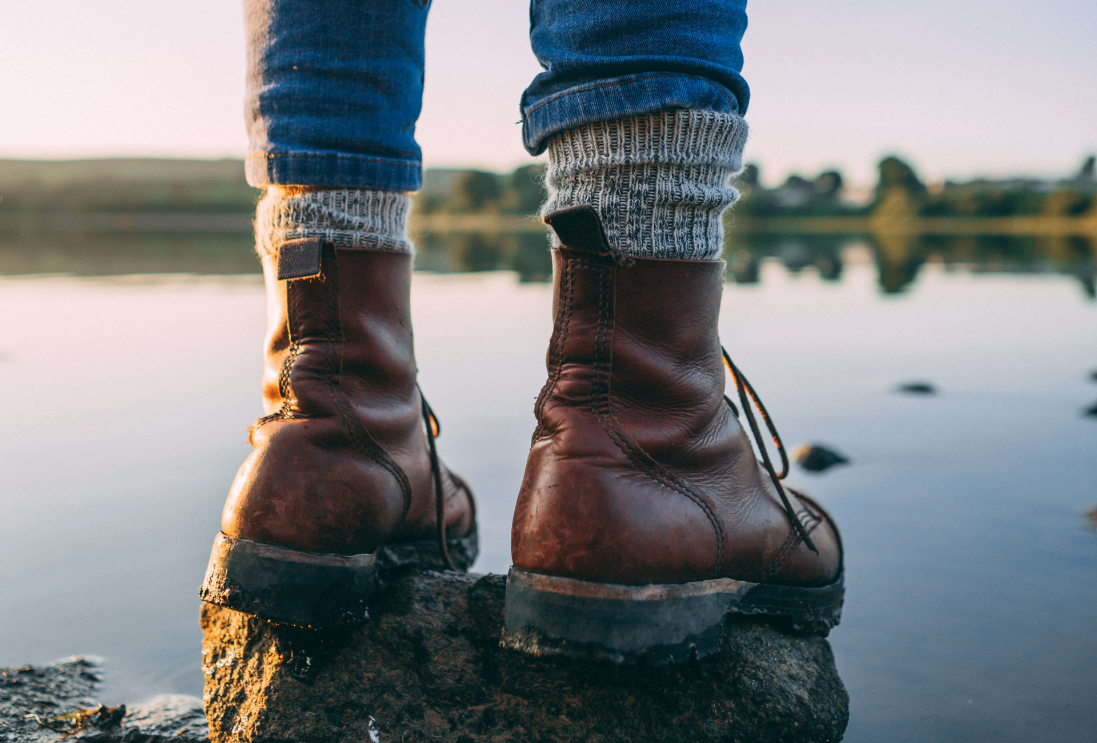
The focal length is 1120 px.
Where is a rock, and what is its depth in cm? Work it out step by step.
Pixel: (496, 686)
Edges: (206, 668), (847, 699)
Apparent span = sqrt((847 - 206)**2 + (699 - 668)**2) = 642 px
Actual span ~ 36.1 cm
Distance = focal length * actual span / apparent span = 1120 * 36.1 / 642 = 63.0 cm
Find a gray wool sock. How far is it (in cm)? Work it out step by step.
Pixel: (651, 179)
Edges: (545, 177), (727, 181)
Apparent span = sqrt((727 - 545)**2 + (181 - 177)**2) = 182 px
Actual span ~ 9.5 cm
Distance = focal length * actual span / apparent span = 1120 * 9.5 / 182 = 58.5 cm
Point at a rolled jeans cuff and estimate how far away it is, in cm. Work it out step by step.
Pixel: (619, 103)
Edges: (522, 119), (727, 88)
Apparent span = sqrt((727 - 522)**2 + (119 - 88)**2) = 207 px
Actual span ~ 10.4 cm
Distance = focal length * actual span / apparent span = 1120 * 10.4 / 207 = 56.3 cm
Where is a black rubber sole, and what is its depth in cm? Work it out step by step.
Pixel: (651, 617)
Edges: (506, 620), (838, 610)
Apparent span = sqrt((838 - 506)**2 + (620 - 610)**2) = 332 px
Actual span ~ 16.9 cm
Distance = focal length * actual span / apparent span = 1120 * 16.9 / 332 = 57.0 cm
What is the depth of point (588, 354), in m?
0.599
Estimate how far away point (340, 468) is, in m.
0.636
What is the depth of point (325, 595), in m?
0.616
